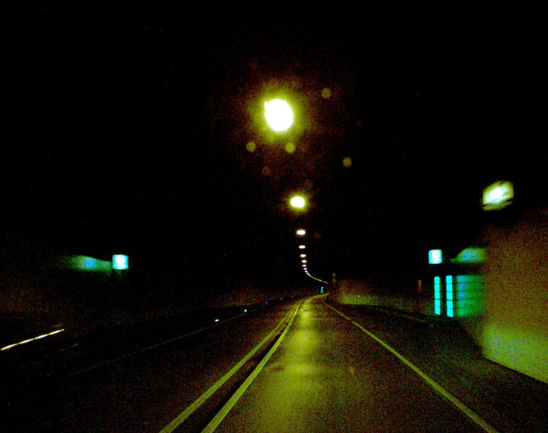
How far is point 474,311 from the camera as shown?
10927 mm

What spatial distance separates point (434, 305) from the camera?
2071 centimetres

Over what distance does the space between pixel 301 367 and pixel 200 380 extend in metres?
2.01

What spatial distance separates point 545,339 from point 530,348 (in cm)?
53

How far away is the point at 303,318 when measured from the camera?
931 inches

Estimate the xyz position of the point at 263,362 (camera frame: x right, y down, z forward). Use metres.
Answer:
(-0.20, 3.10, 9.40)

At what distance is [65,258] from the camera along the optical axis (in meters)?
14.4

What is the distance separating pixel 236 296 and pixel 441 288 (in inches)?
1050

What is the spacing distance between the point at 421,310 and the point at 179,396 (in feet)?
62.8

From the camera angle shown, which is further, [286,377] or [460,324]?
[460,324]

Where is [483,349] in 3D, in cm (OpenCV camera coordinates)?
(449, 276, 882)

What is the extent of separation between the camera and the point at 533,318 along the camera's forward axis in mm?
6325

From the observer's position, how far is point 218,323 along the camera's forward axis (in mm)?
21932

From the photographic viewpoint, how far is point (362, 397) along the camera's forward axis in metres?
5.90

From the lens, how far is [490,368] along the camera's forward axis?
23.0 feet

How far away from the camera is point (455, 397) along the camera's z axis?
5.66 metres

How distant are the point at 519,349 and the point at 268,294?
60.3 m

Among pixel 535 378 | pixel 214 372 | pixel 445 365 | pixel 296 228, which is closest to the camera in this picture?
pixel 535 378

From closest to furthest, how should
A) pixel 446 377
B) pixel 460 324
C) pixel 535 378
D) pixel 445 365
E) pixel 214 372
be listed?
pixel 535 378 → pixel 446 377 → pixel 445 365 → pixel 214 372 → pixel 460 324

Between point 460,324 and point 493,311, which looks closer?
point 493,311

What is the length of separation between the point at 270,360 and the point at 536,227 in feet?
19.5

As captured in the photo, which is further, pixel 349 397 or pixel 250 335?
pixel 250 335

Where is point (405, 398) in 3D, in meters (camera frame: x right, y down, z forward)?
(1.85, 2.50, 5.82)
